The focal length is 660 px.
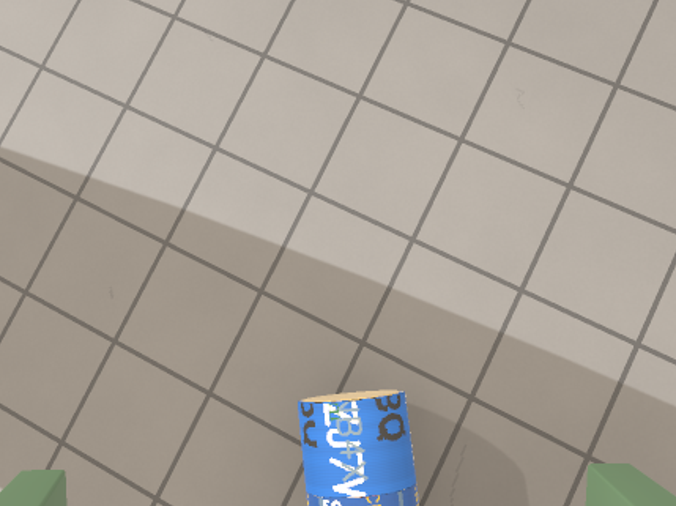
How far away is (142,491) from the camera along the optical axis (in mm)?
174

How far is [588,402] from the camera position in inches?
6.74

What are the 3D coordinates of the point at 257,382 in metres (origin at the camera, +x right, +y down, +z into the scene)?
(-0.022, 0.034, 0.176)

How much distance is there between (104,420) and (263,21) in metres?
0.121

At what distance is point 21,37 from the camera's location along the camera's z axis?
19.4cm

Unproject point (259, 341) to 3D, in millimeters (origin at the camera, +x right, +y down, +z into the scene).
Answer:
(-21, 24, 177)

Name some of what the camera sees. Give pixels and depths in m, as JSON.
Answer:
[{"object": "battery", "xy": [363, 505], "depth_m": 0.145}]

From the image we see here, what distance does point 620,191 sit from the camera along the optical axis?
0.584 ft

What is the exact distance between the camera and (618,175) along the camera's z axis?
179 millimetres

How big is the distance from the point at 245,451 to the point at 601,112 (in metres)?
0.130

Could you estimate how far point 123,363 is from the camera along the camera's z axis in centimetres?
17.9

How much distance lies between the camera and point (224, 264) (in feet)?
0.594

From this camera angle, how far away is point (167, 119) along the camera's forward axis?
0.616 ft
